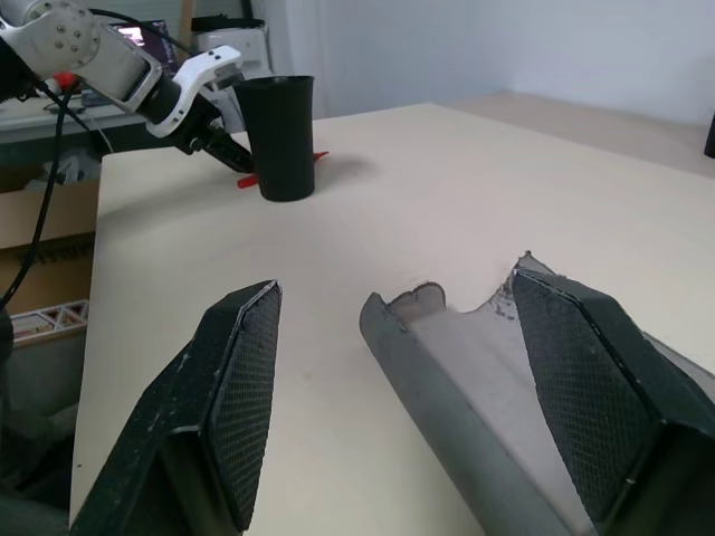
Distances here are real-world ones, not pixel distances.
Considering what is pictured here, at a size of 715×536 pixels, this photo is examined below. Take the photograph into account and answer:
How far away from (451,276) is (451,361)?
0.304 ft

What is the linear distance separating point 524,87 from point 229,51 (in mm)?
615

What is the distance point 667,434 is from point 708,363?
229mm

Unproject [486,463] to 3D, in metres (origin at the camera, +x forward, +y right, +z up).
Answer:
(0.166, 0.051, -0.075)

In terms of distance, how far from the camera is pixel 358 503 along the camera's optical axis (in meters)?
0.181

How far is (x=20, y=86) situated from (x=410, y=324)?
371 mm

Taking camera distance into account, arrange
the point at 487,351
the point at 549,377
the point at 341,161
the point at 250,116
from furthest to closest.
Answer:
the point at 341,161, the point at 250,116, the point at 487,351, the point at 549,377

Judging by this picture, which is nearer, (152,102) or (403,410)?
(403,410)

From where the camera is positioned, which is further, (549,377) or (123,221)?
(123,221)

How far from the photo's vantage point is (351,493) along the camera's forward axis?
0.185 m

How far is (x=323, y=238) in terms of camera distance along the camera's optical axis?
384 millimetres

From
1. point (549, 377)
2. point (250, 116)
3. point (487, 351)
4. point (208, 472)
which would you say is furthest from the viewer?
point (250, 116)

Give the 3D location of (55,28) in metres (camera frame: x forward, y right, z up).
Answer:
(0.343, -0.235, 0.188)

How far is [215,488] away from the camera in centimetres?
6.2

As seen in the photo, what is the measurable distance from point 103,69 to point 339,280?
28.5cm

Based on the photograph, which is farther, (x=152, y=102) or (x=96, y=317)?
(x=152, y=102)

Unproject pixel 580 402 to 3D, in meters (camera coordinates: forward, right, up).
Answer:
(0.073, 0.038, -0.023)

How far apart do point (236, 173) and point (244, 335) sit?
501 mm

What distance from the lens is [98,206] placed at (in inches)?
18.87

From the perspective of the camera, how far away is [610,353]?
66 millimetres

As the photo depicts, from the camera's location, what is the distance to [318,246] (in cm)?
37.2

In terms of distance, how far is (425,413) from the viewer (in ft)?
0.666

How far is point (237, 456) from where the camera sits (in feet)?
0.222
